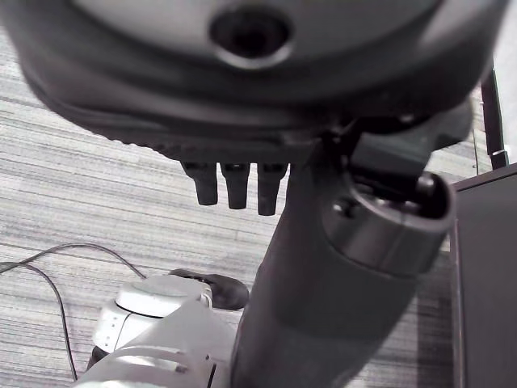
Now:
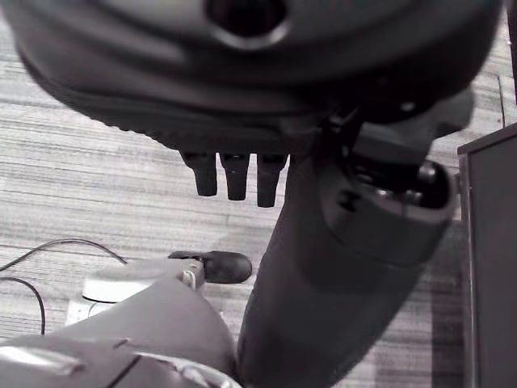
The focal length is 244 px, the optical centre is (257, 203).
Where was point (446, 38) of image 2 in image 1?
on the gripper
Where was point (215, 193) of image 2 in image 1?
on the gripper
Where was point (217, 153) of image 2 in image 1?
on the gripper
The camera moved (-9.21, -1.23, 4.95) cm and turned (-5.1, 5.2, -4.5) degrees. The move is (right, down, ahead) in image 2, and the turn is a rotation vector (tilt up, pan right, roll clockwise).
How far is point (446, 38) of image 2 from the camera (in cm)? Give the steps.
Same point in image 1: it moves with the camera, so can't triangulate
Depth ≈ 4.3 cm
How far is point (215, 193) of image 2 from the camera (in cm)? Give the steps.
Same point in image 1: it moves with the camera, so can't triangulate
Depth ≈ 6.4 cm
